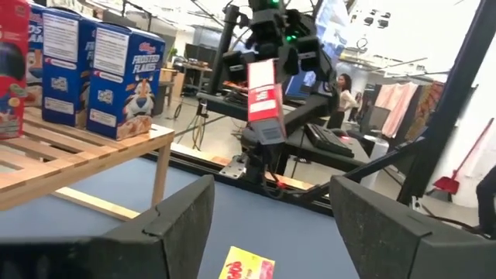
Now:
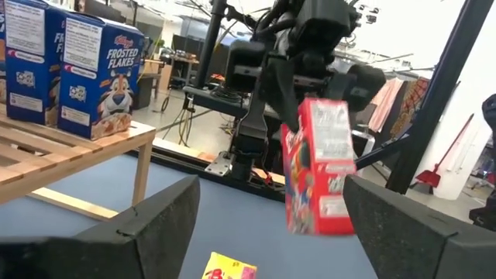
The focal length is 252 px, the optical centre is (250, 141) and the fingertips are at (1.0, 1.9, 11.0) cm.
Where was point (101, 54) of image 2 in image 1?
[128, 60]
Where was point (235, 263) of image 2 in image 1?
[254, 256]
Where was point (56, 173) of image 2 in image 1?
[87, 170]
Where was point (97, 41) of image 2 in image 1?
[124, 48]
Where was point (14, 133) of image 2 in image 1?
[48, 134]
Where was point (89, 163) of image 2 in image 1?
[116, 161]
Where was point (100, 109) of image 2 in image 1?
[125, 111]
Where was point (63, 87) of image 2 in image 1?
[92, 92]
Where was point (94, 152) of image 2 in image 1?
[120, 151]
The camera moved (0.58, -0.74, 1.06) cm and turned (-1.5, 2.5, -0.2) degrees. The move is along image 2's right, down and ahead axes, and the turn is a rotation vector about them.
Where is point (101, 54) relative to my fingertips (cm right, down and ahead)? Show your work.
Match in image 1: (128, 60)
Lens distortion: small
With the camera's turn undone = (128, 60) rotated by (1.5, -2.5, 0.2) degrees = (113, 50)
Parallax in x = 113 - 101 = 12 px
Pixels from centre = 113 - 250 = -137 px
Depth = (focal length × move right - pixels from centre × move ahead) / parallax = (252 × 0.58 - (-137) × 1.06) / 12 = (146.16 - (-145.22)) / 12 = 291.38 / 12 = 24.3 cm
Right of the camera ≈ -14.5 cm
Down from the camera ≈ -8.5 cm
From the fingertips = (right, down, depth) - fingertips = (-14.5, -8.5, 24.3) - (1.0, 1.9, 11.0) = (-15.5, -10.4, 13.3) cm
If I closed now, would that point be between the fingertips? no
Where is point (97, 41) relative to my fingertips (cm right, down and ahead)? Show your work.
Match in image 1: (124, 48)
Lens distortion: small
With the camera's turn undone = (124, 48) rotated by (1.5, -2.5, 0.2) degrees = (109, 38)
Parallax in x = 109 - 97 = 12 px
Pixels from centre = 109 - 250 = -141 px
Depth = (focal length × move right - pixels from centre × move ahead) / parallax = (252 × 0.58 - (-141) × 1.06) / 12 = (146.16 - (-149.46)) / 12 = 295.62 / 12 = 24.6 cm
Right of the camera ≈ -15.1 cm
Down from the camera ≈ -9.9 cm
From the fingertips = (right, down, depth) - fingertips = (-15.1, -9.9, 24.6) - (1.0, 1.9, 11.0) = (-16.1, -11.8, 13.6) cm
If I closed now, would that point be between the fingertips? no
